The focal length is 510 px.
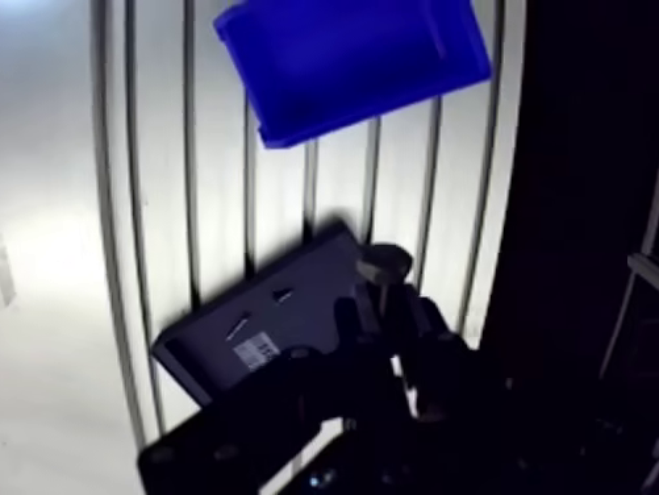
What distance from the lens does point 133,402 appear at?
0.487m

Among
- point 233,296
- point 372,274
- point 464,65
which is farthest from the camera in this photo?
point 233,296

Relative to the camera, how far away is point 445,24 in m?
0.346

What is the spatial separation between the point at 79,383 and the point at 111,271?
14.2 cm

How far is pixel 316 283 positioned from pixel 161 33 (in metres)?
0.250

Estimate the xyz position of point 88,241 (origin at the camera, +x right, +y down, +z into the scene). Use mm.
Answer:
(-212, -6, 411)

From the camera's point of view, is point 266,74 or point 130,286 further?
point 130,286

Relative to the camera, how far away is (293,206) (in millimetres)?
422

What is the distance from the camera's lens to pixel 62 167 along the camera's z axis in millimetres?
385

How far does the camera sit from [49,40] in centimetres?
34.4

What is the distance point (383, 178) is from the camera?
0.416 meters

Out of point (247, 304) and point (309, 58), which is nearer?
point (309, 58)

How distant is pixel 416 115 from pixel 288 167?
0.113 meters

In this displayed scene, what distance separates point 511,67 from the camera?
0.385 metres

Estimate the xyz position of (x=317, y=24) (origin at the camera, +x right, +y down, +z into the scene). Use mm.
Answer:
(-7, -173, 365)

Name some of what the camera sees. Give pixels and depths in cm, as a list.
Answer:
- black tray (250, 336): 45.8 cm
- blue bin (350, 61): 37.7 cm

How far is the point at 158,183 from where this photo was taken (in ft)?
1.336
